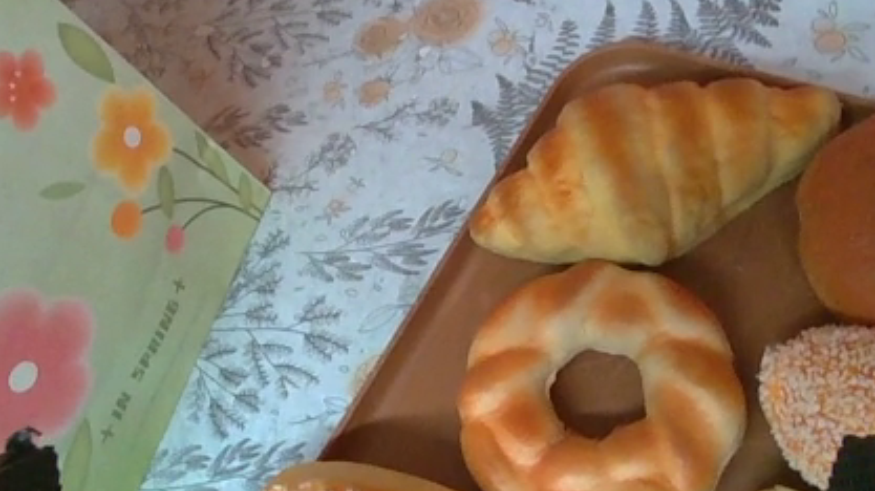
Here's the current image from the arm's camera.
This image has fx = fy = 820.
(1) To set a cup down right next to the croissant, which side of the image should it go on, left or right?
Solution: Right.
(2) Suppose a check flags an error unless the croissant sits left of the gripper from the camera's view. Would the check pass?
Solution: No.
